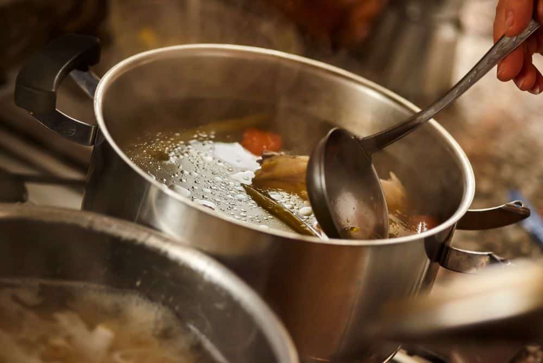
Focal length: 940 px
A string stretched from the piece of meat at (283, 174) to the carrot piece at (261, 141) would measure 5.1 centimeters.
The depth of the piece of meat at (283, 174) is 60.3 centimeters.
